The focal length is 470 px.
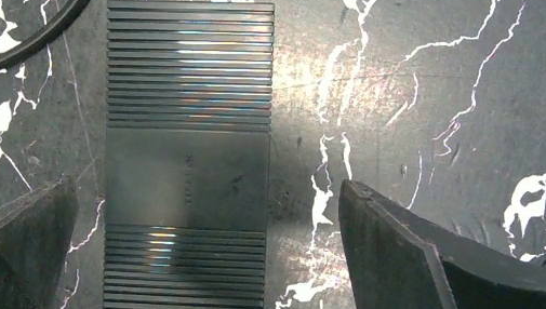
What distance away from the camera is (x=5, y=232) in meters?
0.097

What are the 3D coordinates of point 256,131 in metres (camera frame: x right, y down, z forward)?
(-0.007, -0.010, 0.203)

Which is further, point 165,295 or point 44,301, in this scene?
point 165,295

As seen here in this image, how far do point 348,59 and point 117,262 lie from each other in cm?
13.4

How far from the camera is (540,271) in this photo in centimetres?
8.2

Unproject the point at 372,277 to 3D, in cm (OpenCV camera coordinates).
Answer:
(2.4, 3.0, 12.0)

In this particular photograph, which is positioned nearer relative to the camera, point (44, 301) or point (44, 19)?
point (44, 301)

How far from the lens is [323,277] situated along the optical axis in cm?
21.7

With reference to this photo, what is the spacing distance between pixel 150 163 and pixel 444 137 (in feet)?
0.426

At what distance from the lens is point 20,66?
200mm

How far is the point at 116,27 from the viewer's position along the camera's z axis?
193 mm

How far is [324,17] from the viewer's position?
206mm

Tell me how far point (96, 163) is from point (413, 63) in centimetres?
14.8

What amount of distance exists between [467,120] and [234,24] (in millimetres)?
111

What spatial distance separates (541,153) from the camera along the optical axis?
0.218m

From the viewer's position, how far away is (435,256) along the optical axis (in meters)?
0.088

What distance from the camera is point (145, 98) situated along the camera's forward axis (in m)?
0.195

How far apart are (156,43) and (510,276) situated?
161mm

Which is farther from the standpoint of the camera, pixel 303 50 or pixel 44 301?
pixel 303 50

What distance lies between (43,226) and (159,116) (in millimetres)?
88

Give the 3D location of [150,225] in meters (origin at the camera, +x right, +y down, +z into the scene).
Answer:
(-0.054, 0.031, 0.203)
